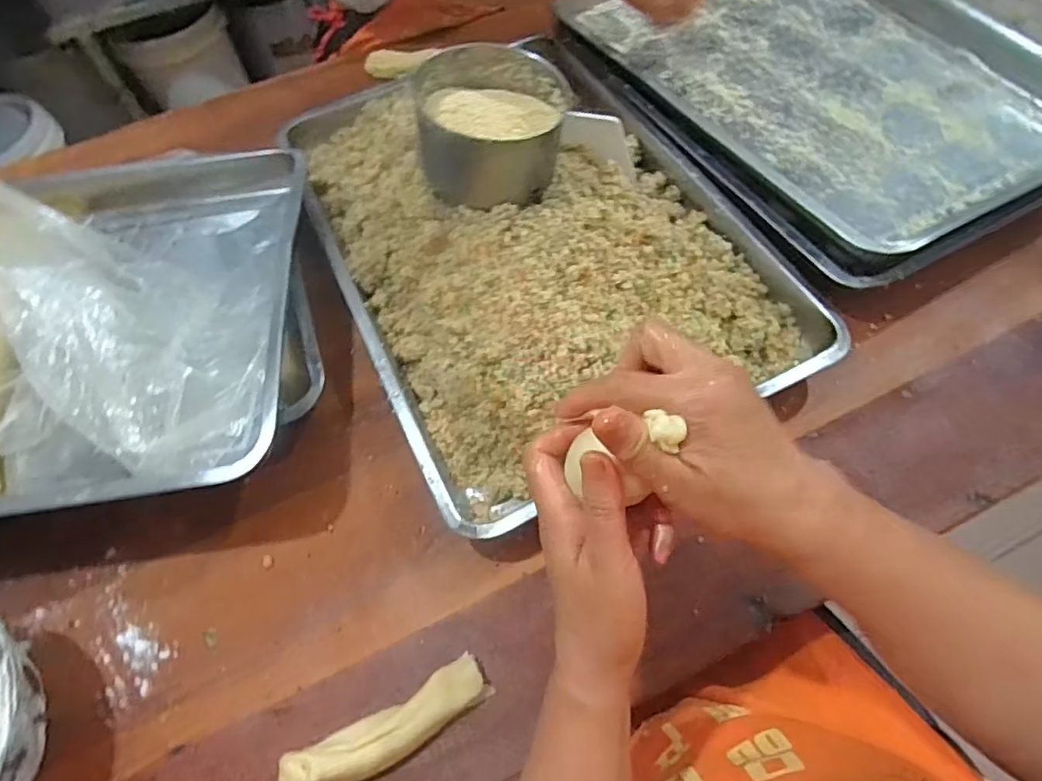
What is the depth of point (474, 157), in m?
0.508
